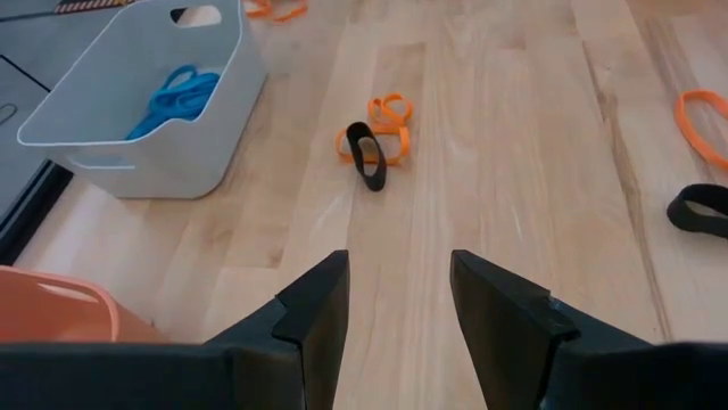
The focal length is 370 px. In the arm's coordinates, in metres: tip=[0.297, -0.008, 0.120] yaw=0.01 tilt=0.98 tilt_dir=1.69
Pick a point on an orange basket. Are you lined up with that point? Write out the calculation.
Orange basket: pixel (57, 309)
Going straight down, the gripper lands at: (423, 370)
Offset right in the image ~ -0.237 m
Offset up in the image ~ 0.040 m
Image right, in the arm's axes = (cos(yaw), sin(yaw)) = (cos(0.01), sin(0.01)) = (1.000, 0.010)
Image up, in the arm's axes = (-sin(yaw), cos(yaw)) = (-0.010, 1.000)
Move = offset right * image right + offset up * image up = -0.237 * (1.000, 0.010) + 0.040 * (-0.010, 1.000) = (-0.237, 0.038) m
Goal = tip + move = (0.297, -0.008) + (-0.237, 0.038) = (0.060, 0.030) m
Distance to move = sqrt((-0.237)**2 + 0.038**2) = 0.240 m
Lined up (within 0.02 m)? 0.240 >= 0.02, so no
